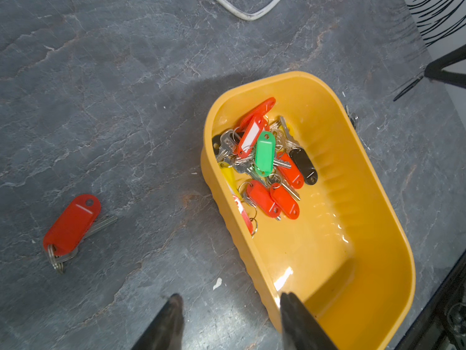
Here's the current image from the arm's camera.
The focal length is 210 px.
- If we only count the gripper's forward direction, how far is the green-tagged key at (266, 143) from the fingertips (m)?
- About 0.17 m.
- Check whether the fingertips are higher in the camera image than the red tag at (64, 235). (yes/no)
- No.
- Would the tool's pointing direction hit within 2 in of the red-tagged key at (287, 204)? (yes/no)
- No.
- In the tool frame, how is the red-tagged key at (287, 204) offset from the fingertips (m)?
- Right: 0.06 m, down: 0.04 m, forward: 0.14 m.
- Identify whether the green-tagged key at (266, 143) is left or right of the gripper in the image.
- Right.
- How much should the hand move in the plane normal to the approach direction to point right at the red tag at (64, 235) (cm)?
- Left: 13 cm, down: 2 cm.
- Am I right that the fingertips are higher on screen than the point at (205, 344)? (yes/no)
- Yes.
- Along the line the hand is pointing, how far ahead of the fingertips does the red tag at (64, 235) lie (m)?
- About 0.07 m.
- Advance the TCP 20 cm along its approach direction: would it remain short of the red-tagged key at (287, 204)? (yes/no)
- No.
